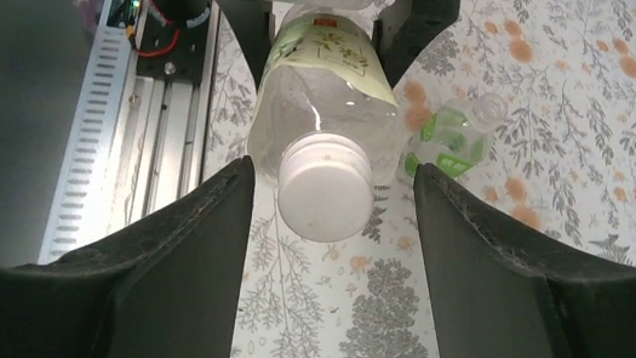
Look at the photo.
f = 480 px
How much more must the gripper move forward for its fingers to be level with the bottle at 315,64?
Projected onto the approach axis, the distance from the fingertips to the bottle at 315,64 comes to 4.7 centimetres.
